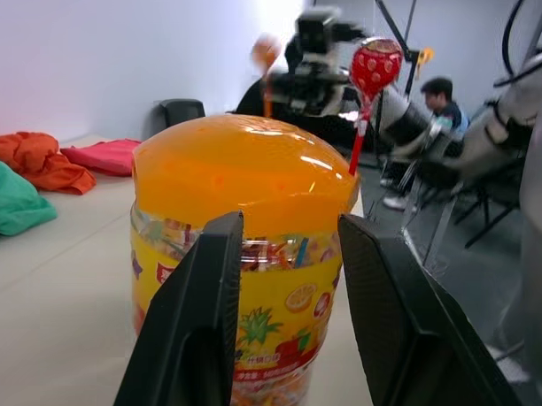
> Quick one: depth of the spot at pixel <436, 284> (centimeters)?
The depth is 6.7 cm.
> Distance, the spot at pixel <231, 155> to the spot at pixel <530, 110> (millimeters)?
371 mm or so.
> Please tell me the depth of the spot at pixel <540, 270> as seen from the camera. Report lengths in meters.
The depth is 0.318 m.
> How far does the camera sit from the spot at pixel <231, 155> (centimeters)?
It's roughly 16.3 cm from the lens.
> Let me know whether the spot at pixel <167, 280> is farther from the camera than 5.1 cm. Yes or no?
yes
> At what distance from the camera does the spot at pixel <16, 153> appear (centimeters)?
Around 54.0 cm.
